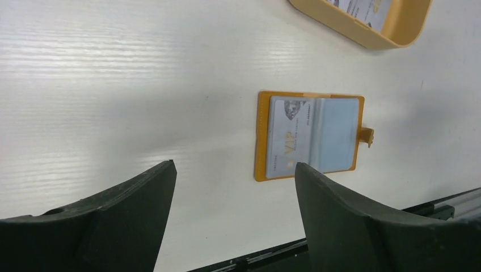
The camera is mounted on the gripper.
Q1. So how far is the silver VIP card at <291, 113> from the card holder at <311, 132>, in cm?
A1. ~4.0 centimetres

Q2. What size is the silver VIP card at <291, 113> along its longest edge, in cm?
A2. ~9.3 centimetres

